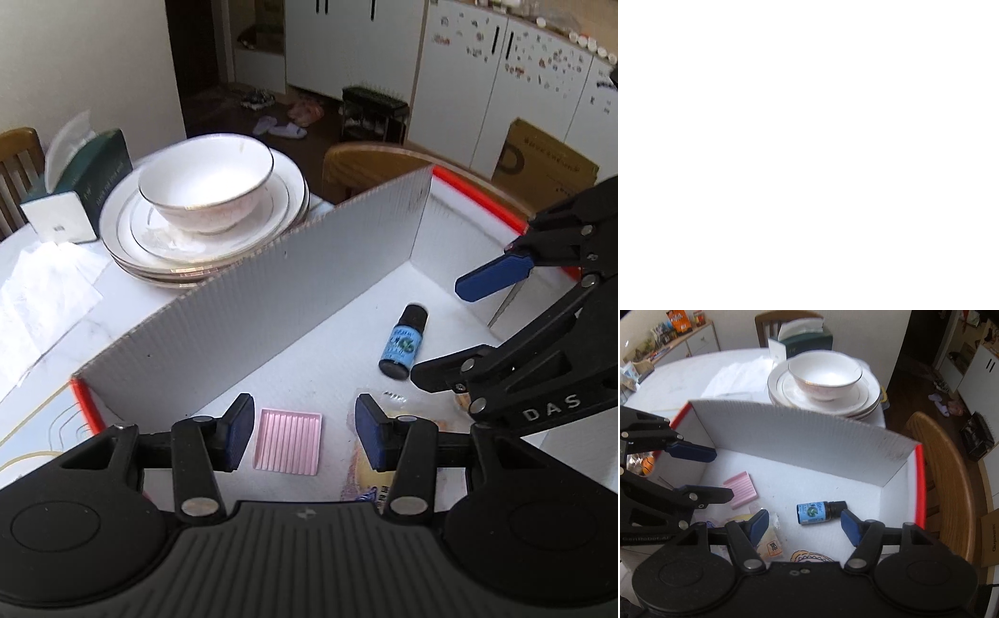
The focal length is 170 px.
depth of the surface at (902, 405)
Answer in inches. about 56 in
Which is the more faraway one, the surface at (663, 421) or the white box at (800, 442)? the white box at (800, 442)
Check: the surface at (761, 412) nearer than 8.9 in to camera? yes
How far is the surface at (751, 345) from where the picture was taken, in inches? about 39 in
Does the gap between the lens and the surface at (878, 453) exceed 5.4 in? yes
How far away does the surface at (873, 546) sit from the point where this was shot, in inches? about 3 in
